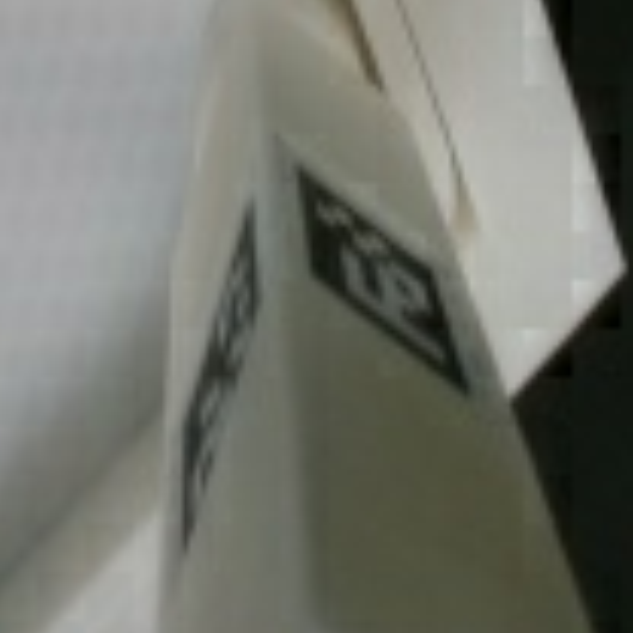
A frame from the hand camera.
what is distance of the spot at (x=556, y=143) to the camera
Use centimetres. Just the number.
17.6
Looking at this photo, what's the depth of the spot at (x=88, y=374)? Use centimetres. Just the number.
20.8
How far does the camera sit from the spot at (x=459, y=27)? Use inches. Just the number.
6.7
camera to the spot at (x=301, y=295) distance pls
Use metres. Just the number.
0.095
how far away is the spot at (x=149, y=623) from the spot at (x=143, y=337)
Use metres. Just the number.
0.035
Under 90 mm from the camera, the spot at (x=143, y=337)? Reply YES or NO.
NO
